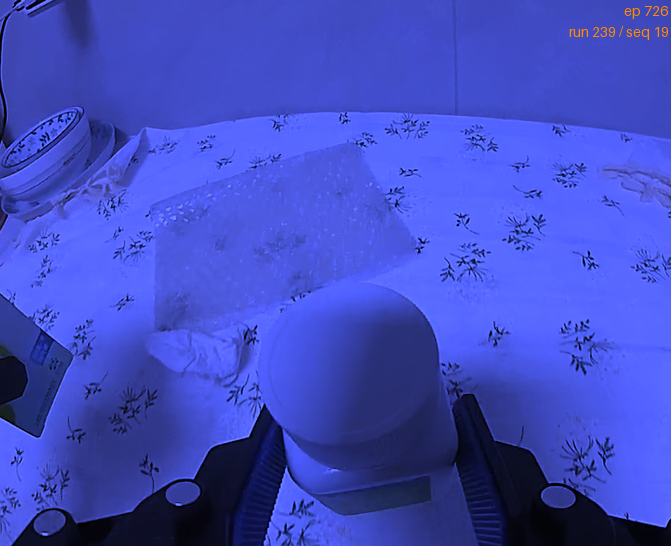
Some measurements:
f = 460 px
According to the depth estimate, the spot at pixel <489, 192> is 40cm from the camera.
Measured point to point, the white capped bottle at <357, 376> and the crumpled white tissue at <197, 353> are 23cm apart.
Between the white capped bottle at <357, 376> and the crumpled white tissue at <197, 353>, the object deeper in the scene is the crumpled white tissue.
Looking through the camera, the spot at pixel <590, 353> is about 27cm away.
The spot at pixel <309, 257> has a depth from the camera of 38cm.
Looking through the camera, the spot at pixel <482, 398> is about 27cm away.
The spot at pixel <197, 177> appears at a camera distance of 49cm.
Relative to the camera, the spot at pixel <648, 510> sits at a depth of 20cm.
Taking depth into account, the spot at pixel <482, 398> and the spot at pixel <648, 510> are 13cm apart.
